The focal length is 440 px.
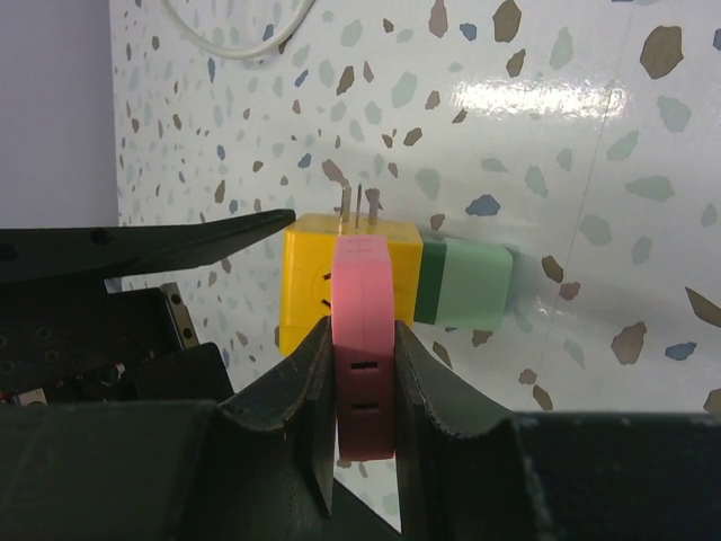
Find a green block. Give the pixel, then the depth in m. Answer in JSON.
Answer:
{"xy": [462, 284], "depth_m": 0.211}

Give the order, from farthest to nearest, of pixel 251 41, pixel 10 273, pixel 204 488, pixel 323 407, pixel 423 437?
pixel 251 41 > pixel 10 273 > pixel 323 407 > pixel 423 437 > pixel 204 488

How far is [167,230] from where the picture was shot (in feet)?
0.62

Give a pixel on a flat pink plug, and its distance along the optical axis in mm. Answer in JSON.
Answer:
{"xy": [363, 327], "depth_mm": 116}

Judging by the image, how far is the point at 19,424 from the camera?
3.3 cm

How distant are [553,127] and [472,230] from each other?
6.4cm

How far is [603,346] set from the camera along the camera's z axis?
0.660 ft

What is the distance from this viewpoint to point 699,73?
0.16 metres

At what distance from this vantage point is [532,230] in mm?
216

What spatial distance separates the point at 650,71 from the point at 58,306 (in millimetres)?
260

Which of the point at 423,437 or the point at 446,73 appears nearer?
the point at 423,437

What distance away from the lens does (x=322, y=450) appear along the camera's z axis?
0.332 feet

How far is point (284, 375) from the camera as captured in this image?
95 millimetres

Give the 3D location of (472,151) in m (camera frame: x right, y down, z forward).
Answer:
(0.054, -0.066, 0.232)

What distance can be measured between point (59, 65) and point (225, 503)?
27.47 inches

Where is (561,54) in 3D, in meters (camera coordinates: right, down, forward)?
(0.086, -0.099, 0.196)

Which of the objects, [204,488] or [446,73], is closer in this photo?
[204,488]

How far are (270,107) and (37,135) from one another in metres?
0.41

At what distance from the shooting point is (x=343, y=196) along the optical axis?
29.5 cm
